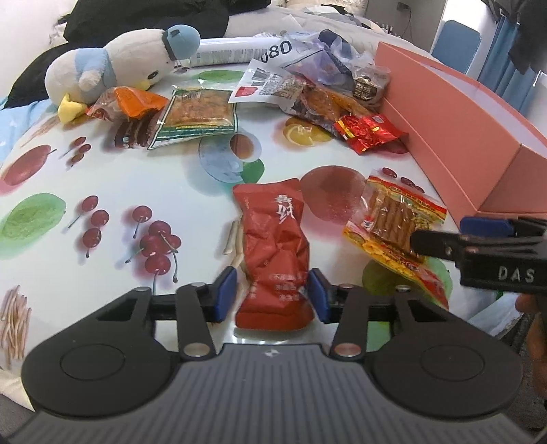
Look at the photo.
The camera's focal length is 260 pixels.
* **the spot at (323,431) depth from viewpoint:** 34 millimetres.
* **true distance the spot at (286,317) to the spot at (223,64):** 506 millimetres.
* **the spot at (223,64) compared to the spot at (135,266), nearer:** The spot at (135,266).
